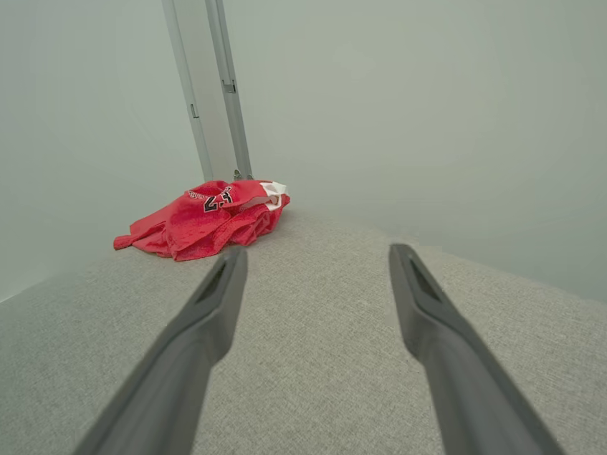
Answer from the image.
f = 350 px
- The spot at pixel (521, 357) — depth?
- ~9.6in.
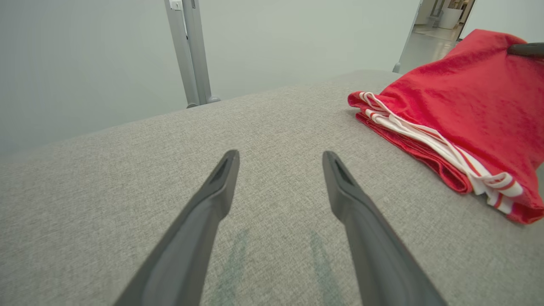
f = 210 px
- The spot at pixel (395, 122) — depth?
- ~9.0in.
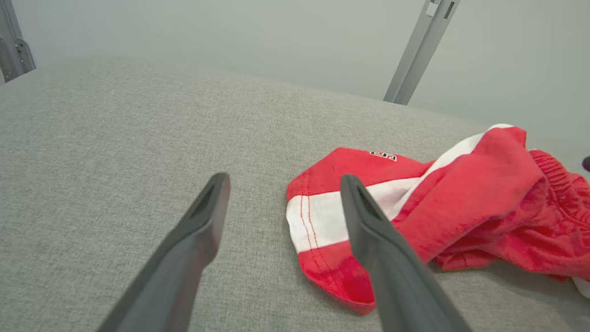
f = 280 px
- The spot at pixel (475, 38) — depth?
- ~26.3in.
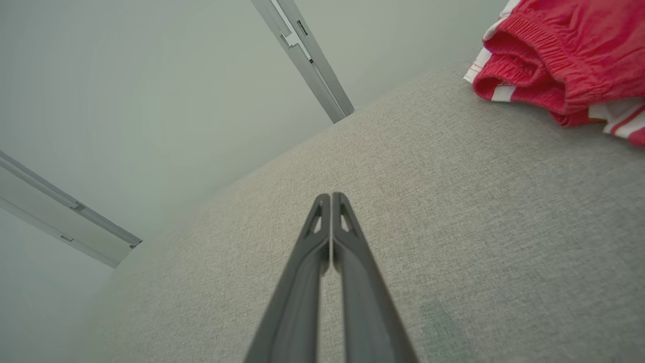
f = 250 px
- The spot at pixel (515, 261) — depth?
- ~5.7in.
